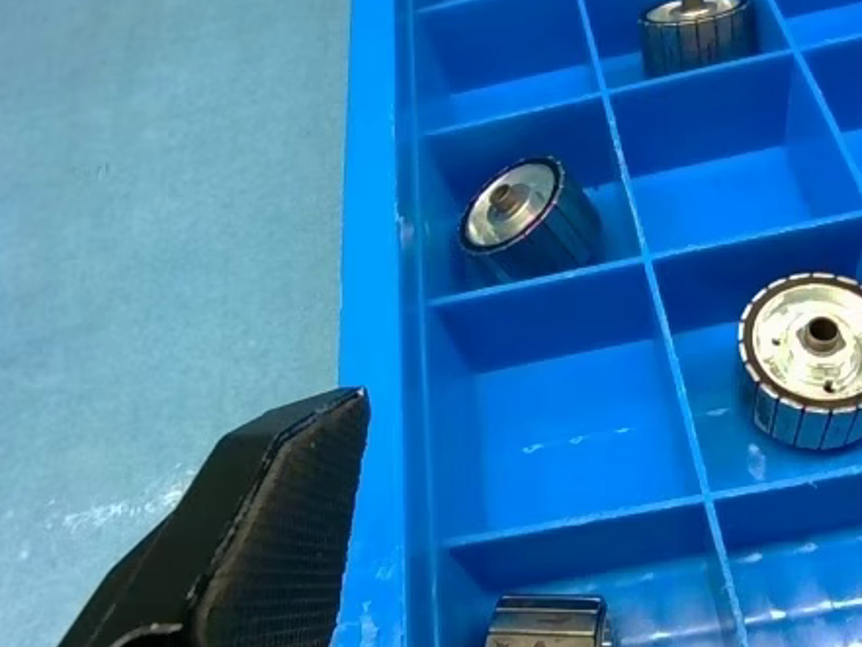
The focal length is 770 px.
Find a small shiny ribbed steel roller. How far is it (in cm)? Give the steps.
Pixel: (819, 331)
Opposite edges: (822, 274), (822, 448)
Apparent span = 448 - 274 = 174 px
Physical span ~ 3.9 cm
Depth = focal length * physical span / apparent span = 770 * 3.9 / 174 = 17.3 cm
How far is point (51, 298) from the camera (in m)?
0.26
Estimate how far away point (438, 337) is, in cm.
17.9
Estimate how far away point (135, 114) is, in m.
0.31
